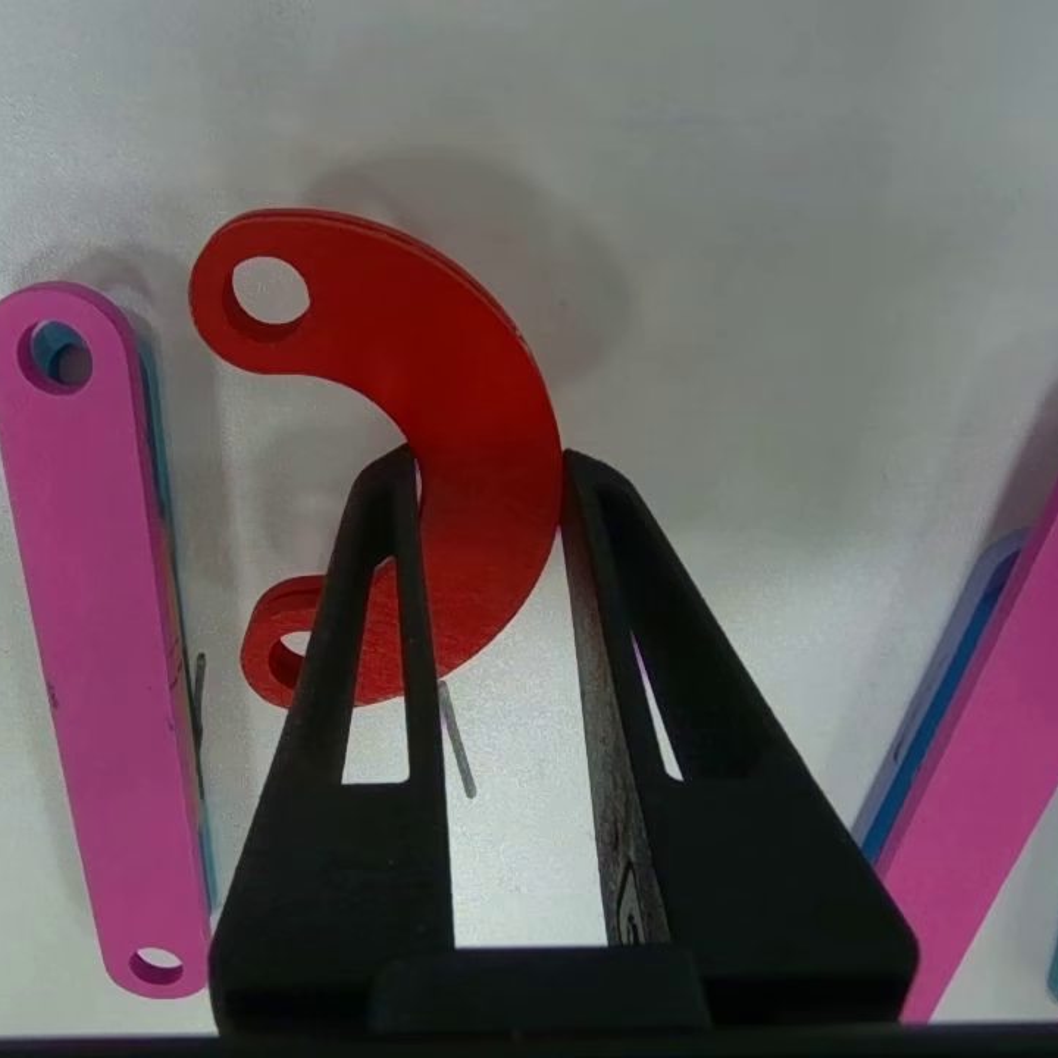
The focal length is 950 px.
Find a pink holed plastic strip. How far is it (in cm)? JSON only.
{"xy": [71, 428], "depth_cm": 12.7}
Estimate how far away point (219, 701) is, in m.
0.159
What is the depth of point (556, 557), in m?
0.139
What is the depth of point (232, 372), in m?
0.134
